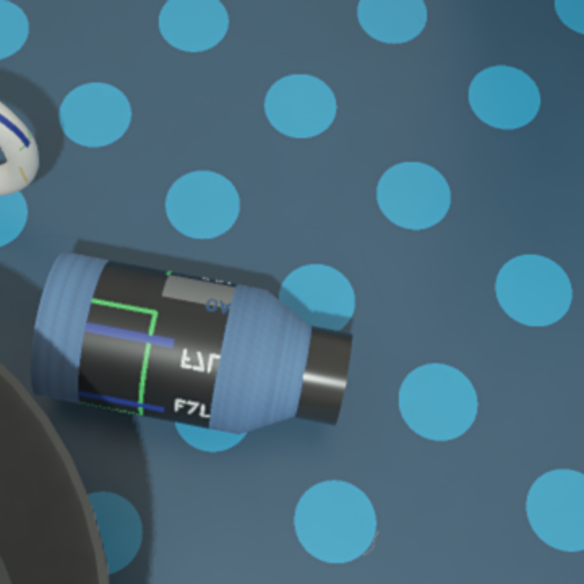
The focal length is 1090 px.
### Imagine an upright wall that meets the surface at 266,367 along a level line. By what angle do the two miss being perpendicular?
34°

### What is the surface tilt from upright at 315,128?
90°

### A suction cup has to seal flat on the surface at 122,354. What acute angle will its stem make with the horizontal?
62°

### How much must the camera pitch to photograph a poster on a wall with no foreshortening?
71°

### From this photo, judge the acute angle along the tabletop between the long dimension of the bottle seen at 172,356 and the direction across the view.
10°

